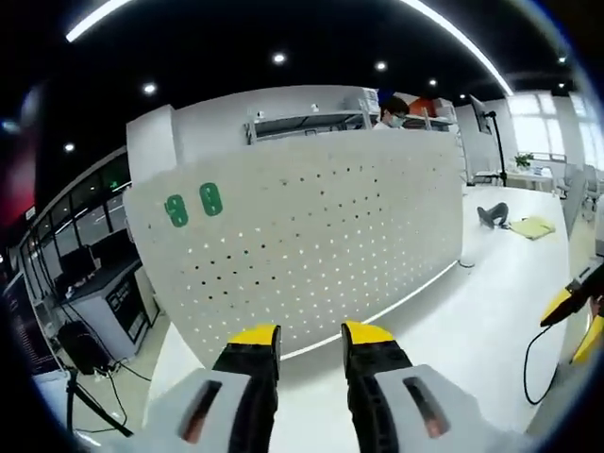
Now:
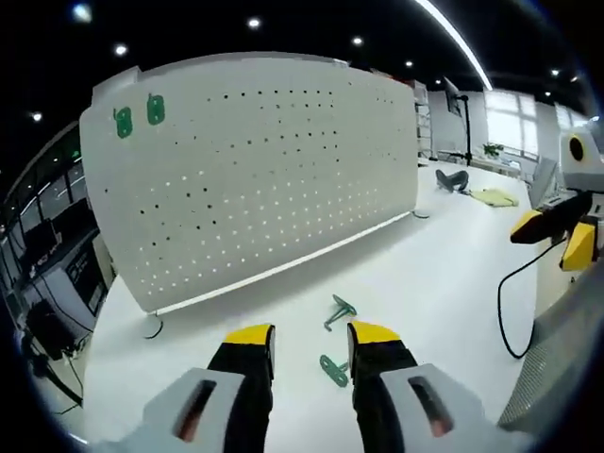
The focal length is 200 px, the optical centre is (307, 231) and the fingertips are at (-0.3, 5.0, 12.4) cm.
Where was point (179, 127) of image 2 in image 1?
[234, 214]
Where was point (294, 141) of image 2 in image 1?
[338, 211]
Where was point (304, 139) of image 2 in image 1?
[348, 207]
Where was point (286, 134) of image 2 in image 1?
[329, 206]
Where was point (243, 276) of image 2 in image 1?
[301, 340]
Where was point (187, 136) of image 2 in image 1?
[241, 222]
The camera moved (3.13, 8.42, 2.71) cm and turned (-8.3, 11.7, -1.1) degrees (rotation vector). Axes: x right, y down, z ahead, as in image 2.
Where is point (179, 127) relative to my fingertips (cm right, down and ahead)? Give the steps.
Match in image 1: (234, 214)
Lens distortion: too large to triangulate
Estimated depth ≈ 20.1 cm
Right of the camera ≈ -17.1 cm
Down from the camera ≈ -13.9 cm
Offset = (right, down, depth) - fingertips = (-17.1, -13.9, 20.1) - (-0.3, 5.0, 12.4) = (-16.8, -18.9, 7.7) cm
Between the fingers? no
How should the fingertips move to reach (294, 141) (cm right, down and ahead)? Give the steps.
Match in image 1: (338, 211)
Lens distortion: too large to triangulate
Estimated depth ≈ 29.3 cm
Right of the camera ≈ -1.9 cm
Down from the camera ≈ -14.3 cm
Offset = (right, down, depth) - fingertips = (-1.9, -14.3, 29.3) - (-0.3, 5.0, 12.4) = (-1.6, -19.3, 16.9) cm
Between the fingers? no
